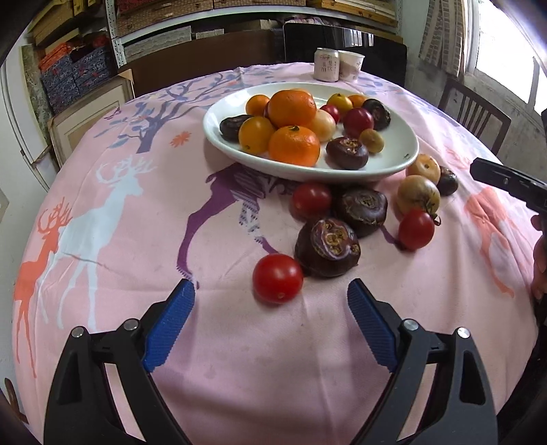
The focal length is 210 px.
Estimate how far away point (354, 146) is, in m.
0.173
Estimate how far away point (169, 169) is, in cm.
21.1
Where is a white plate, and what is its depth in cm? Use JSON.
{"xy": [399, 152], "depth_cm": 19.4}
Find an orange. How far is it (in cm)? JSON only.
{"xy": [293, 144], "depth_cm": 15.5}
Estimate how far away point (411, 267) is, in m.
0.129
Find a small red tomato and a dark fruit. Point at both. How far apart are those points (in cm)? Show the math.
Small red tomato: pixel (278, 277), depth ≈ 10.9 cm
Dark fruit: pixel (327, 249), depth ≈ 12.3 cm
Gap in the image plane ≈ 3.3 cm
Depth gap = 12.3 - 10.9 = 1.4 cm
Distance = sqrt(gap in the image plane^2 + depth gap^2) = sqrt(3.3^2 + 1.4^2) = 3.6 cm
